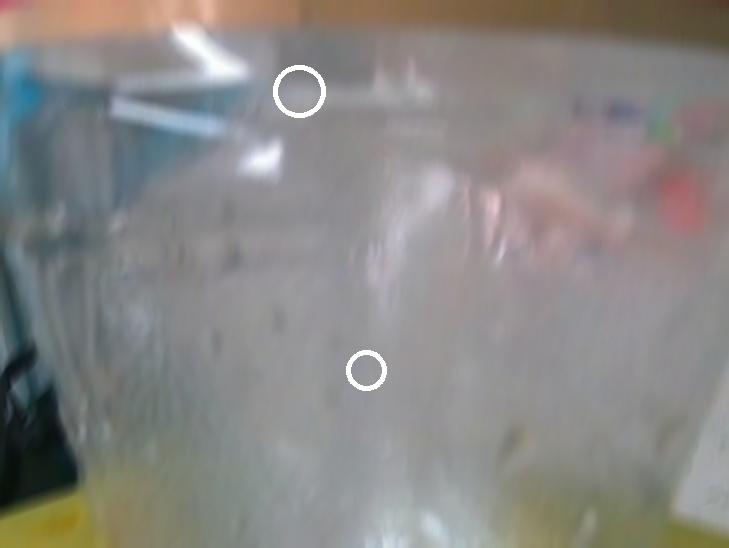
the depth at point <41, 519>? Looks like 3.0 inches.
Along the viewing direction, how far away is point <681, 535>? The camera is 3.0 inches from point <681, 535>.
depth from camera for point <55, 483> It's about 14.8 inches away.
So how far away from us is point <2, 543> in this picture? It's about 2.8 inches away.
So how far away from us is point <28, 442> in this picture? Close to 17.7 inches.
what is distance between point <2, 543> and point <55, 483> Estimated: 13.4 inches.
